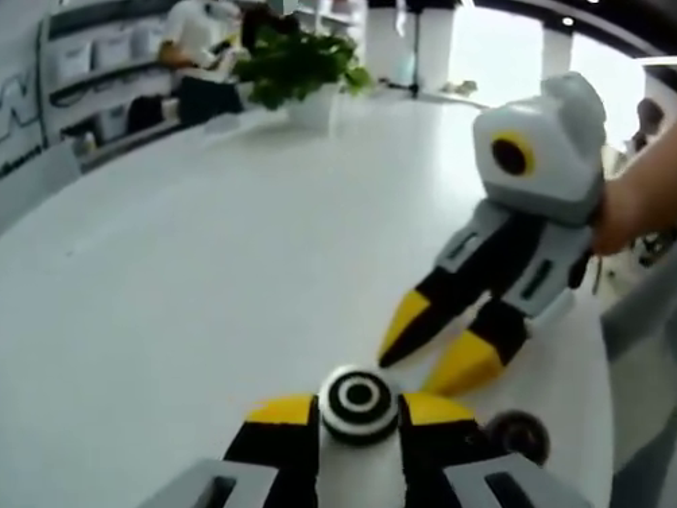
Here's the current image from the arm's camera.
closer one? the point at [287, 216] / the point at [175, 435]
Use a full sentence.
Answer:
The nearer to the camera, of the point at [287, 216] and the point at [175, 435], is the point at [175, 435].
If I'm looking through this camera, how far away is the point at [293, 53]? Use a full sentence.
Answer:
The depth at the point at [293, 53] is 56.8cm.
Is the distance from the camera to the point at [171, 128] greater than the distance to the point at [465, 387]? Write 1 for yes and 0 for no.
Answer:
1
How far off is the point at [568, 177] from whoever took this picture? Use a full sentence.
Answer:
The camera is separated from the point at [568, 177] by 10.2cm.
what depth is the point at [363, 423] at
Use a full sentence.
Answer:
The distance between the camera and the point at [363, 423] comes out to 11.8cm.
